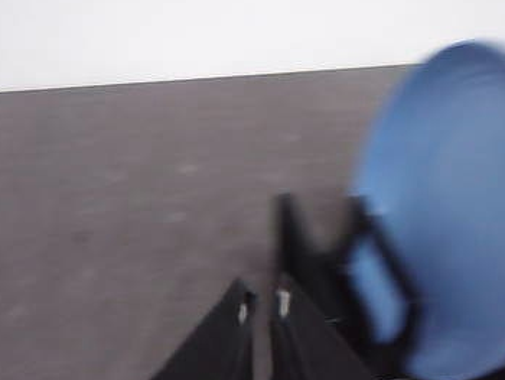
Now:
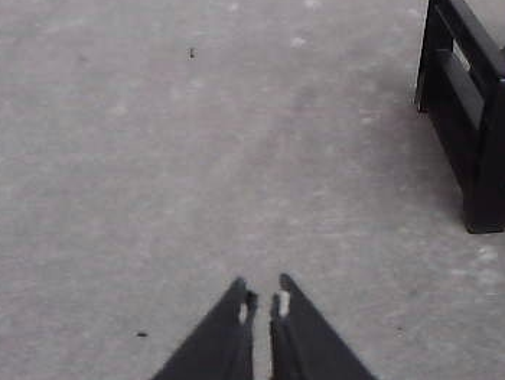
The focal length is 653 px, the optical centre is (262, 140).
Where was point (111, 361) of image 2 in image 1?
out of view
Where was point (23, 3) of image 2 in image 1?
out of view
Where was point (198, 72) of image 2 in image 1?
[88, 261]
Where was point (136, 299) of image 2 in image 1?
out of view
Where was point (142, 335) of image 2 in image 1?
out of view
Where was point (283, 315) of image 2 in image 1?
on the gripper
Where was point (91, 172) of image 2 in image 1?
out of view
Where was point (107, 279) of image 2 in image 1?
out of view
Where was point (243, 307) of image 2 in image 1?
on the gripper
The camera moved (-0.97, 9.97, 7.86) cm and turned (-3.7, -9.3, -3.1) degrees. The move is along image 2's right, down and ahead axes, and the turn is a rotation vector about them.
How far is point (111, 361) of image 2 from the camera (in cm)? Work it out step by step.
Match in image 1: out of view, so can't triangulate
Depth by eye: about 24.7 cm
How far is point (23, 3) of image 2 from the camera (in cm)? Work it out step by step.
Match in image 1: out of view, so can't triangulate
Depth by eye: about 55.2 cm
